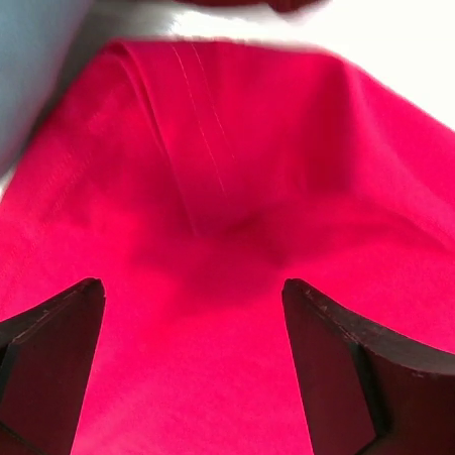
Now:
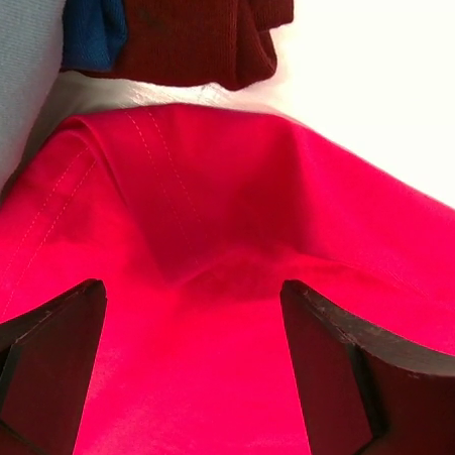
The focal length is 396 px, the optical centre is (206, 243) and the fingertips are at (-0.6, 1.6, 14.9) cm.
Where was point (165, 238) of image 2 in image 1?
[197, 183]
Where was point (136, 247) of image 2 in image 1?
[167, 195]
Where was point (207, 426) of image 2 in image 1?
[226, 397]
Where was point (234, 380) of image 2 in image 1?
[258, 349]
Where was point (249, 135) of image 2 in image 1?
[296, 74]
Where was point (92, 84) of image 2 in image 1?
[137, 3]
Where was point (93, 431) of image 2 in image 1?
[108, 394]
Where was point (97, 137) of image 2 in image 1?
[137, 66]
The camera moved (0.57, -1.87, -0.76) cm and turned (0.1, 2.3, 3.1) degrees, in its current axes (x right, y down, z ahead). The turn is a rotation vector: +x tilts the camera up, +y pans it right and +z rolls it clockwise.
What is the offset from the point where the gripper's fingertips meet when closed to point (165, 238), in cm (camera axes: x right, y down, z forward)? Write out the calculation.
In image 1: (197, 183)
Lens distortion: small
Without the rotation = (197, 183) rotated by (-0.1, -2.3, -3.1) degrees = (178, 185)
Parallax in y = 185 − 238 = -53 px
Pixels from centre = 185 − 243 = -58 px
Depth = (focal length × move down − pixels from centre × move ahead) / parallax = (396 × (-1.87) − (-58) × (-0.76)) / (-53) = (-740.52 − 44.08) / (-53) = -784.6 / (-53) = 14.8 cm
Right of the camera = (x − centre x) × depth / focal length = (165 − 206) × 14.8 / 396 = -1.5 cm
Down from the camera = (y − centre y) × depth / focal length = (238 − 243) × 14.8 / 396 = -0.2 cm
Offset = (right, down, depth) − fingertips = (-1.5, -0.2, 14.8) − (-0.6, 1.6, 14.9) = (-0.9, -1.8, -0.1) cm
Would closing now pinch that exact spot? maybe
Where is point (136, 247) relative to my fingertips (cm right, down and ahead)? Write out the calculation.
In image 1: (167, 195)
Lens distortion: small
Without the rotation = (167, 195) rotated by (-0.1, -2.3, -3.1) degrees = (148, 198)
Parallax in y = 198 − 247 = -49 px
Pixels from centre = 198 − 243 = -45 px
Depth = (focal length × move down − pixels from centre × move ahead) / parallax = (396 × (-1.87) − (-45) × (-0.76)) / (-49) = (-740.52 − 34.2) / (-49) = -774.72 / (-49) = 15.8 cm
Right of the camera = (x − centre x) × depth / focal length = (136 − 206) × 15.8 / 396 = -2.8 cm
Down from the camera = (y − centre y) × depth / focal length = (247 − 243) × 15.8 / 396 = 0.2 cm
Offset = (right, down, depth) − fingertips = (-2.8, 0.2, 15.8) − (-0.6, 1.6, 14.9) = (-2.2, -1.4, 0.9) cm
Would closing now pinch that exact spot? no
